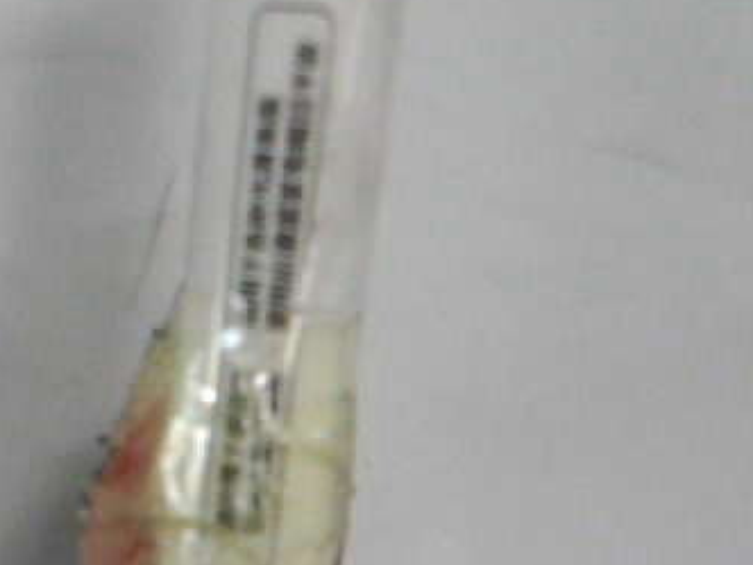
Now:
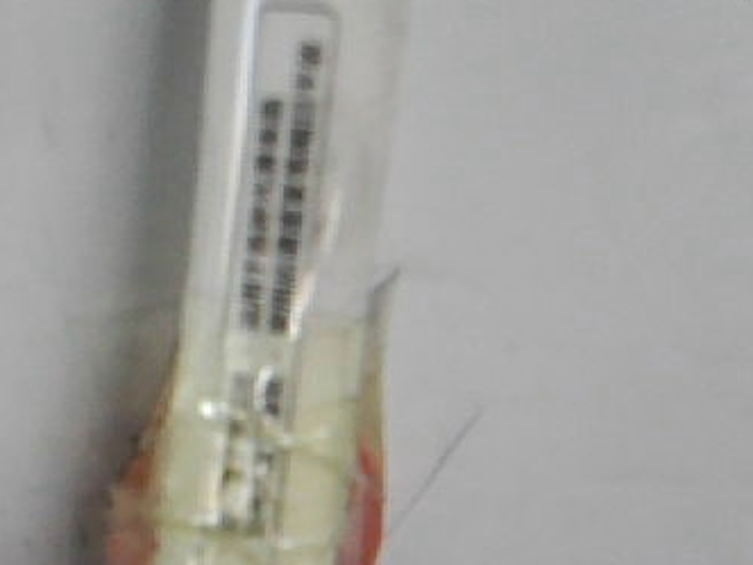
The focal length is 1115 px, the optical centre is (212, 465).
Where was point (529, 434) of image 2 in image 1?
[191, 179]
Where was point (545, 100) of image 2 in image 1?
out of view
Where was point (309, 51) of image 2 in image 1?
moved
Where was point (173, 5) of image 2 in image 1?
out of view
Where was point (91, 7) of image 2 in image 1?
out of view
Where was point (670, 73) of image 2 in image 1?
out of view
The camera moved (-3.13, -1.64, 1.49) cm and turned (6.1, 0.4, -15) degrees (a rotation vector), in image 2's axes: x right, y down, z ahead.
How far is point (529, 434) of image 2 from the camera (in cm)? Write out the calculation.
In image 1: (191, 179)
Lens distortion: small
Without the rotation = (191, 179) rotated by (-6.1, -0.4, 15) degrees = (242, 305)
Parallax in x = 242 - 529 = -287 px
Pixels from centre = 242 - 212 = 30 px
Depth = (focal length * move right - pixels from centre * move ahead) / parallax = (1115 * (-3.13) - 30 * 1.49) / (-287) = (-3489.95 - 44.7) / (-287) = -3534.65 / (-287) = 12.3 cm
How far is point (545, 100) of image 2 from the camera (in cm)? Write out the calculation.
In image 1: out of view, so can't triangulate
Estimated depth: about 10.8 cm
